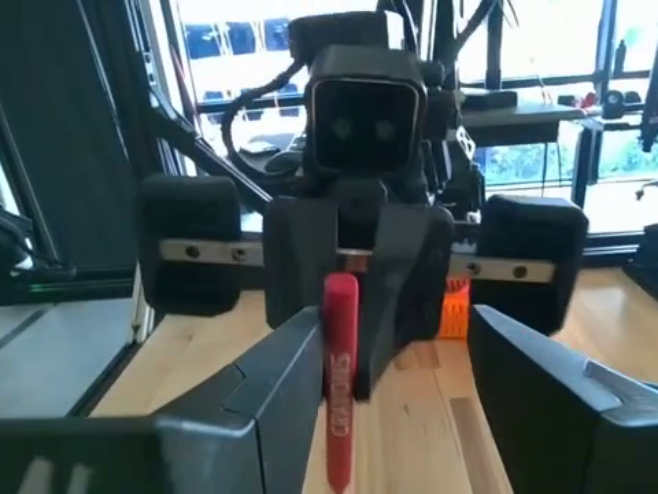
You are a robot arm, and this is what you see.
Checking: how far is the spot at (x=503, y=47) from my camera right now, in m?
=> The depth is 1.26 m.
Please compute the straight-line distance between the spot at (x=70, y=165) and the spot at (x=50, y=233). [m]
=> About 0.45 m apart.
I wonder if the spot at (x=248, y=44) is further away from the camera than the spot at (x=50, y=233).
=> Yes.
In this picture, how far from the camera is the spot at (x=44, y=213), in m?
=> Maybe 2.65 m.
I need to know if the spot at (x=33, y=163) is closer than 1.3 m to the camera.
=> No.
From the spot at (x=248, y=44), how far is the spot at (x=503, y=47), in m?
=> They're about 2.37 m apart.
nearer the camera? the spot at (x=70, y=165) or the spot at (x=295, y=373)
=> The spot at (x=295, y=373), it seems.
